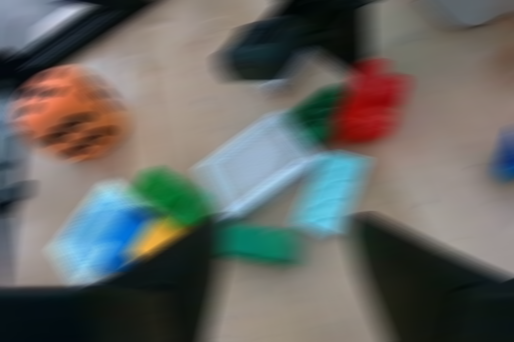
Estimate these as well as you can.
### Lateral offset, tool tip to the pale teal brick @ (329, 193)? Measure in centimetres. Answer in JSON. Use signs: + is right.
{"right_cm": 4.5}

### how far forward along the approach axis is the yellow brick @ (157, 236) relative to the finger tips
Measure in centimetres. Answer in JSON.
{"estimate_cm": 12.3}

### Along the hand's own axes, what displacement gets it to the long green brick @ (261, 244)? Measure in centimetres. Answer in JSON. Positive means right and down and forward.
{"right_cm": -0.8, "down_cm": 6.9, "forward_cm": 9.0}

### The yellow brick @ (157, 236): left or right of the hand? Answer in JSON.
{"estimate": "left"}

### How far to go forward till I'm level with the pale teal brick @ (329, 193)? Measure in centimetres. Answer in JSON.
{"estimate_cm": 11.9}

